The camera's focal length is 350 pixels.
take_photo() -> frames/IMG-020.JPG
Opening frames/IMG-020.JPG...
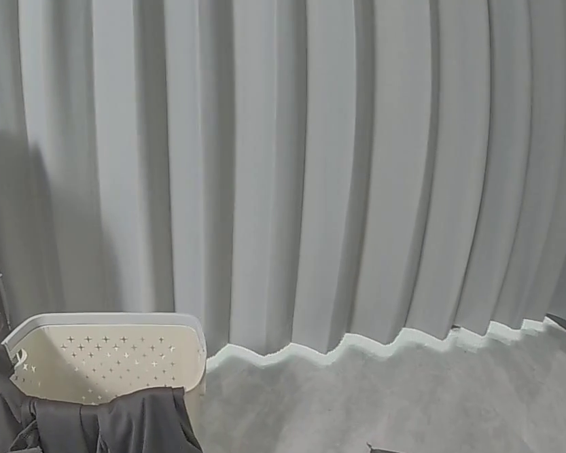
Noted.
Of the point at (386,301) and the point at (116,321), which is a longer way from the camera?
The point at (386,301)
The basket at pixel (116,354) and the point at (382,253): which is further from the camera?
The point at (382,253)
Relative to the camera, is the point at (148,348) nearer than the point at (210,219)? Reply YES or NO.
YES
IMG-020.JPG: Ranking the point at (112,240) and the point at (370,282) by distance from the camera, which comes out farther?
The point at (370,282)
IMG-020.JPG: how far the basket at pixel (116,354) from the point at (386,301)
90.7 cm
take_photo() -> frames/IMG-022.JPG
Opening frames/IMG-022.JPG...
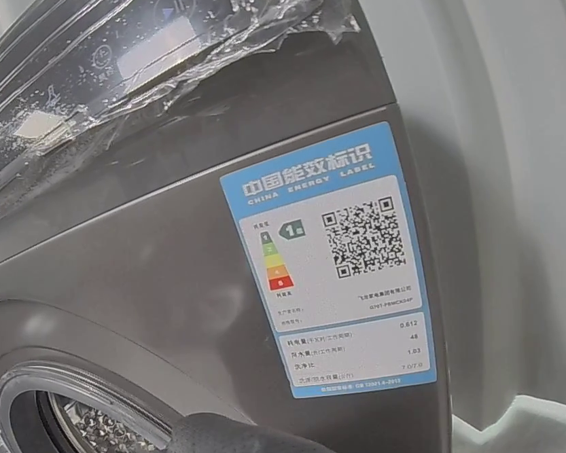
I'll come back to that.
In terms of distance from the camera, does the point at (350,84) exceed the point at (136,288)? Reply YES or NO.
NO
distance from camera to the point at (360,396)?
15.8 cm
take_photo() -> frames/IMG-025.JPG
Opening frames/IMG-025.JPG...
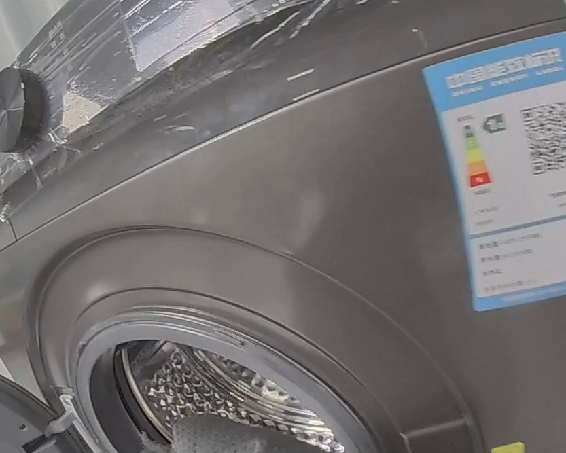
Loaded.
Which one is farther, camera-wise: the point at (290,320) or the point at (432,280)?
The point at (290,320)
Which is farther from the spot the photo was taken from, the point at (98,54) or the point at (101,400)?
The point at (101,400)
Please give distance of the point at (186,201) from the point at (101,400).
29.0 cm
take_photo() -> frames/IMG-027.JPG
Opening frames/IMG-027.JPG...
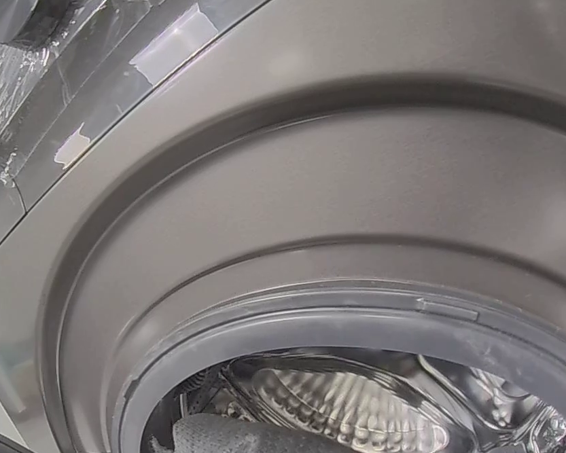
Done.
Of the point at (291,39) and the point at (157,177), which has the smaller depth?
The point at (291,39)
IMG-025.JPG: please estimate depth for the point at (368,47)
14.5 cm
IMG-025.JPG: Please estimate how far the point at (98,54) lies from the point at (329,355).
22.3 cm
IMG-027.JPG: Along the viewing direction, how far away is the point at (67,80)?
13.3 cm
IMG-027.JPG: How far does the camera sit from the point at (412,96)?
10.9 cm
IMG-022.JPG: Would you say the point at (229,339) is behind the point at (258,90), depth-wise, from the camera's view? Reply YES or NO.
YES
